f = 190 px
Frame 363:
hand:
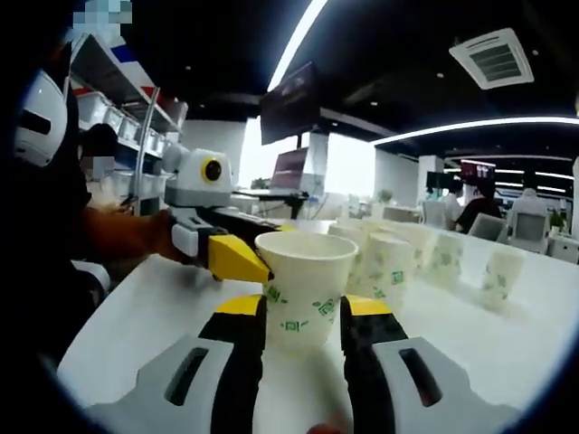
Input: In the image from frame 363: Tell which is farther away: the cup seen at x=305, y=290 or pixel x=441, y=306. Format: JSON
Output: {"estimate": "pixel x=441, y=306"}
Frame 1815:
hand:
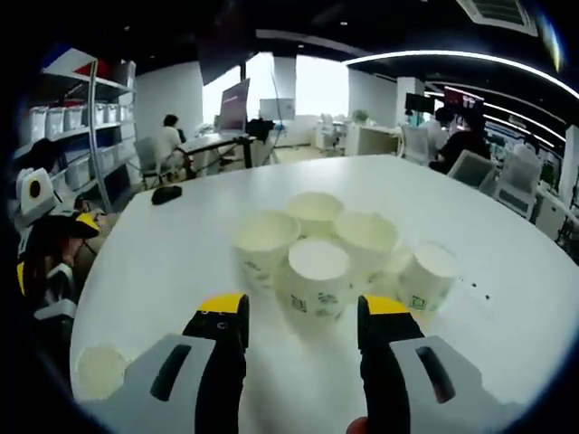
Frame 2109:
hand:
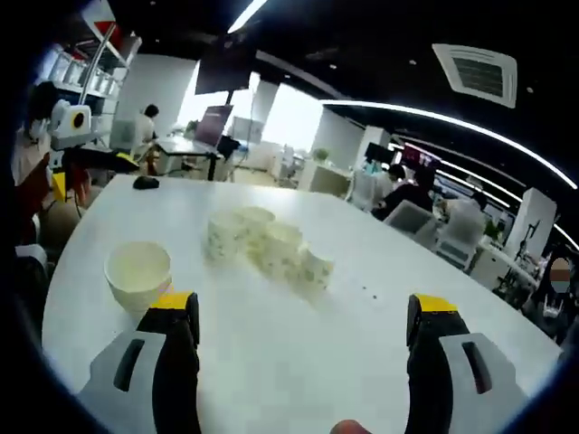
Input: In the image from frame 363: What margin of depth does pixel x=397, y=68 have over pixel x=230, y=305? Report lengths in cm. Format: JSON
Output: {"estimate_cm": 199.0}
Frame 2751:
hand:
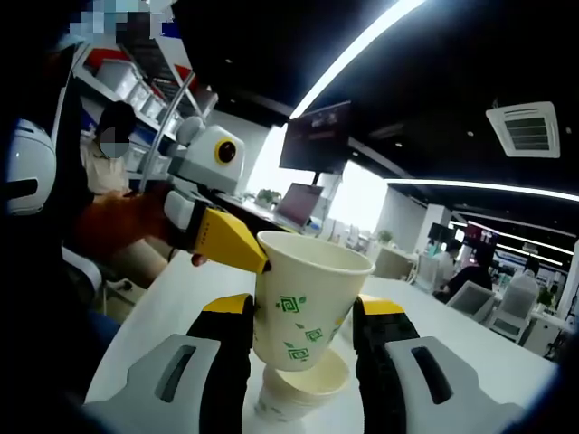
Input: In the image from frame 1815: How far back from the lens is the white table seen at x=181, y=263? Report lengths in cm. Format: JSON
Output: {"estimate_cm": 24.6}
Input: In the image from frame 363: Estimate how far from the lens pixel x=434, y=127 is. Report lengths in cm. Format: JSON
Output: {"estimate_cm": 343.8}
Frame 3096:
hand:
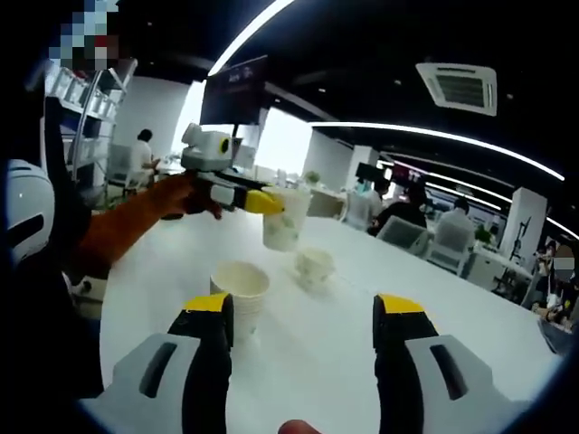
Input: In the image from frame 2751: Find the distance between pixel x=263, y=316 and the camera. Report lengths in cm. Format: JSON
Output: {"estimate_cm": 9.9}
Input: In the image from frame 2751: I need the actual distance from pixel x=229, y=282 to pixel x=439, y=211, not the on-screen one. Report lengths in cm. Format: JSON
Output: {"estimate_cm": 749.7}
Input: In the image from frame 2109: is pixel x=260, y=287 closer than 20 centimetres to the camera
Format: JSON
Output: {"estimate": false}
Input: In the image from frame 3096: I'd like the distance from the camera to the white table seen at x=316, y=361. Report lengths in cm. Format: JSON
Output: {"estimate_cm": 22.1}
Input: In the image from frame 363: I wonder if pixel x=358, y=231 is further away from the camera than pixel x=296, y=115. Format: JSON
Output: {"estimate": false}
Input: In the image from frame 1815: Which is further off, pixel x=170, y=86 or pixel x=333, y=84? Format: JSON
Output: {"estimate": "pixel x=333, y=84"}
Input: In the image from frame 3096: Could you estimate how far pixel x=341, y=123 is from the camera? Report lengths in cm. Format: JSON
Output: {"estimate_cm": 482.4}
